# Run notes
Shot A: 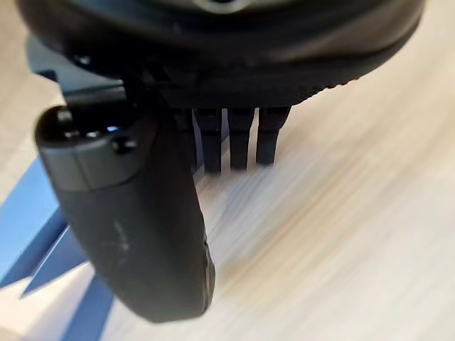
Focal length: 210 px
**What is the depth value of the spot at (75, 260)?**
15.0cm

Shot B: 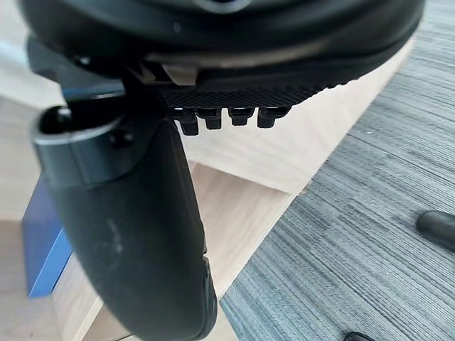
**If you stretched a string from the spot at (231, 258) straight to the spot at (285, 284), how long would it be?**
17.2cm

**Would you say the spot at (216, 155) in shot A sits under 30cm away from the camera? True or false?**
true

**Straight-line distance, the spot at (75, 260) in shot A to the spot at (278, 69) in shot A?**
17.8cm

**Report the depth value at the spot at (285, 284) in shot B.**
61.8cm

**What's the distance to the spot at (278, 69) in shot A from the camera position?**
5.1cm

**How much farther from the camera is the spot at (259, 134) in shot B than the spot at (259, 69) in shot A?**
28.1cm

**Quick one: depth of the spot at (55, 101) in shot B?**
15.4cm

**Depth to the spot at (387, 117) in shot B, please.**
54.9cm

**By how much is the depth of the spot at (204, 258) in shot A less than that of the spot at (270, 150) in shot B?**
30.3cm

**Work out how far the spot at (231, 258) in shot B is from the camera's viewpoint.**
66.6cm

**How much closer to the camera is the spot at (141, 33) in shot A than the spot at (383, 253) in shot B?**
46.2cm

